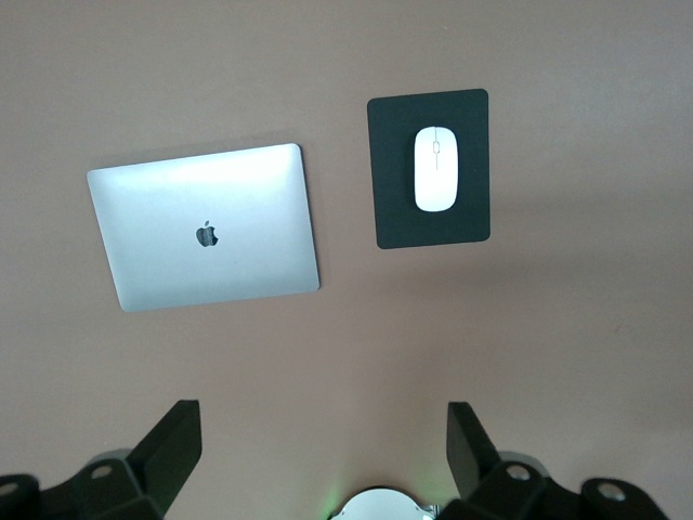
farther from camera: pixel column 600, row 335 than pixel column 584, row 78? yep
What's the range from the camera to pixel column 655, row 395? 66.6 centimeters
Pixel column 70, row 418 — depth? 68.2 centimeters
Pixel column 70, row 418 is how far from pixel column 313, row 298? 45.4 centimeters
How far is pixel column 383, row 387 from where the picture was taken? 66.5 centimeters
